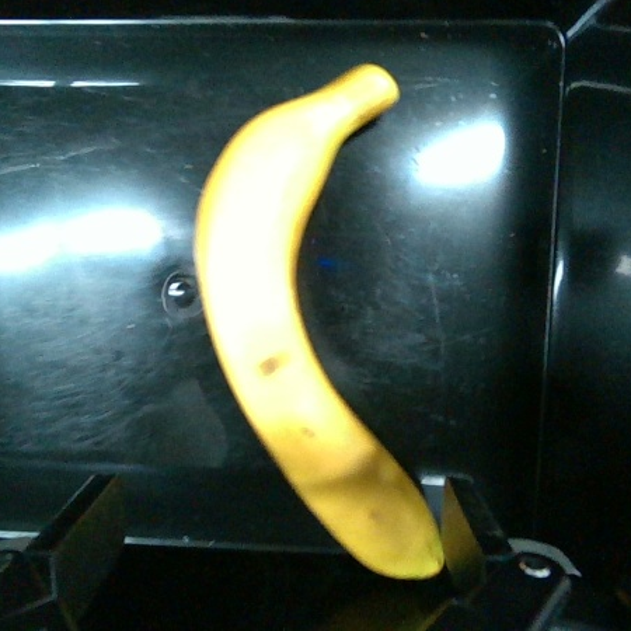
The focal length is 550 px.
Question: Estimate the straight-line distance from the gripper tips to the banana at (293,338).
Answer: 2.1 in

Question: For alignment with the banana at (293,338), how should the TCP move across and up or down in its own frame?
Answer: 0.1 in to the right, then 1.9 in up

